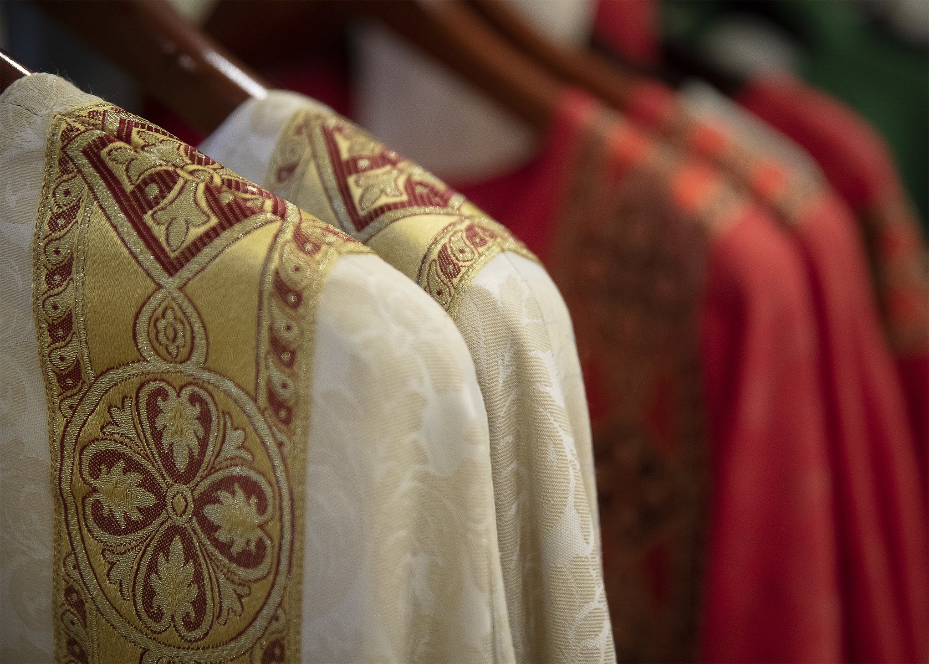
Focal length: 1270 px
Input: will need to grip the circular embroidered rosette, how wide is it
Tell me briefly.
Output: Just about 6.7 inches.
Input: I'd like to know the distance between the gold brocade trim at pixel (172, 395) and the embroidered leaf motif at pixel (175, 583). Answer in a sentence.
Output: I get 4.3 inches.
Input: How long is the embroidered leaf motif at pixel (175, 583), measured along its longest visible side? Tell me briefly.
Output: Maybe 2.0 inches.
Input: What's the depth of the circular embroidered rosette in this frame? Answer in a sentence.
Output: It's about 28.0 inches away.
